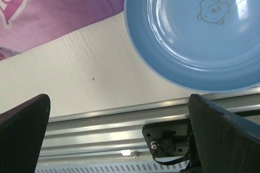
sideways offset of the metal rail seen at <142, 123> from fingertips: right by 3 centimetres
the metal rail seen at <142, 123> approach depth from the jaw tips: 9 centimetres
